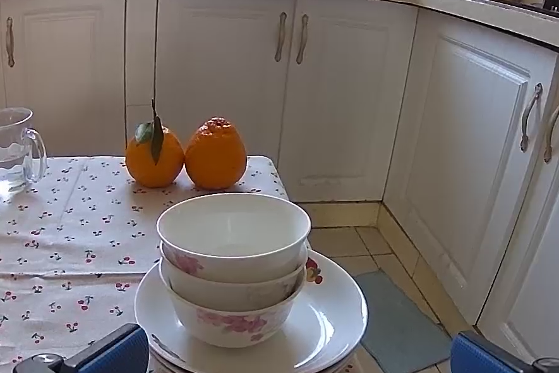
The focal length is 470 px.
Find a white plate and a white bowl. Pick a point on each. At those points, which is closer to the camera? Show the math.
White plate: at (325, 324), depth ~ 38.5 cm
White bowl: at (203, 292), depth ~ 30.5 cm
Comparison: 30.5 < 38.5
Answer: white bowl
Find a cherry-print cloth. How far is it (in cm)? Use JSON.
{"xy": [55, 261], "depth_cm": 44.2}
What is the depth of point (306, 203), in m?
1.574
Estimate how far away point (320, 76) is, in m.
1.351
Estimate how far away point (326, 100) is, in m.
1.396
